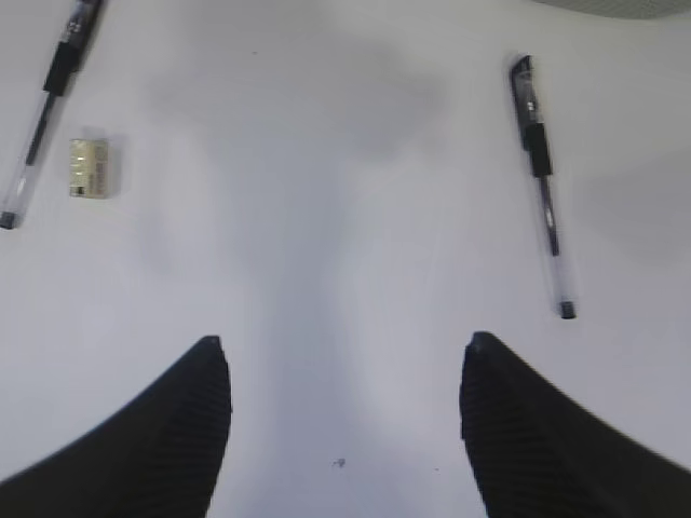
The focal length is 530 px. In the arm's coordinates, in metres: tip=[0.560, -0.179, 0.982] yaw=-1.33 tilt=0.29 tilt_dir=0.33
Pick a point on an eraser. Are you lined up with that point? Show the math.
Eraser: at (90, 165)
Spot straight below the gripper: (344, 238)
Offset right in the image ≈ -0.139 m
Offset up in the image ≈ 0.041 m
Image right, in the arm's axes = (cos(yaw), sin(yaw)) = (cos(-1.33), sin(-1.33)) = (0.238, -0.971)
Image up, in the arm's axes = (-sin(yaw), cos(yaw)) = (0.971, 0.238)
Move = offset right * image right + offset up * image up = -0.139 * (0.238, -0.971) + 0.041 * (0.971, 0.238) = (0.007, 0.145) m
Target = tip + move = (0.560, -0.179) + (0.007, 0.145) = (0.567, -0.034) m
Length of the move = sqrt(0.007^2 + 0.145^2) = 0.145 m
Lined up (within 0.02 m)? 0.145 >= 0.02, so no
